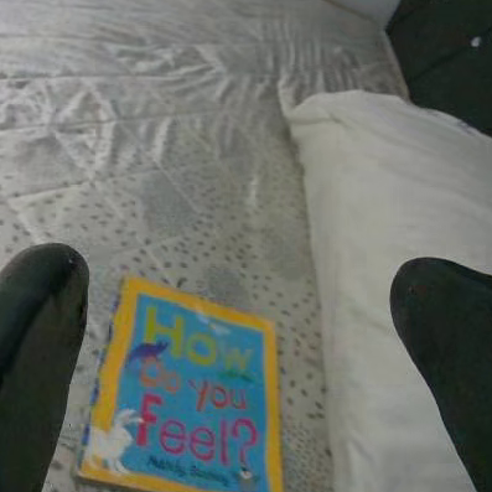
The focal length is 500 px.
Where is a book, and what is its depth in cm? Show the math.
Pixel: (185, 413)
Edge pixels: (99, 375), (279, 418)
Apparent size = √((279 - 99)² + (418 - 375)²) = 185 px
Physical size ≈ 16.4 cm
Depth = focal length · physical size / apparent size = 500 · 16.4 / 185 = 44.3 cm
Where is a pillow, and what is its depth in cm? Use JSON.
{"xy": [404, 184], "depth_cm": 54.6}
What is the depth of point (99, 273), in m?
0.484
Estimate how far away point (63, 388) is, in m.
0.090
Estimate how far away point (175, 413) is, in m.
0.412
